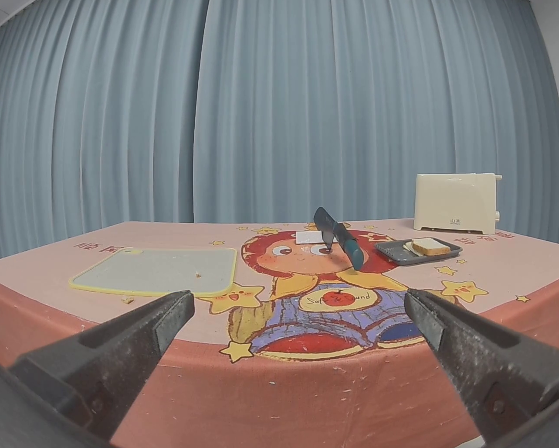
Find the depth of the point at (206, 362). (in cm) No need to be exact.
18 centimeters
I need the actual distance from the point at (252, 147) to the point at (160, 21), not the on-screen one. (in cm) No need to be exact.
110 centimeters
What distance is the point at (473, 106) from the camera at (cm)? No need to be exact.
109 centimeters
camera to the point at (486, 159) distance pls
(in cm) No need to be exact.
117 centimeters
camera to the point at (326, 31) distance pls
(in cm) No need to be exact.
104 centimeters
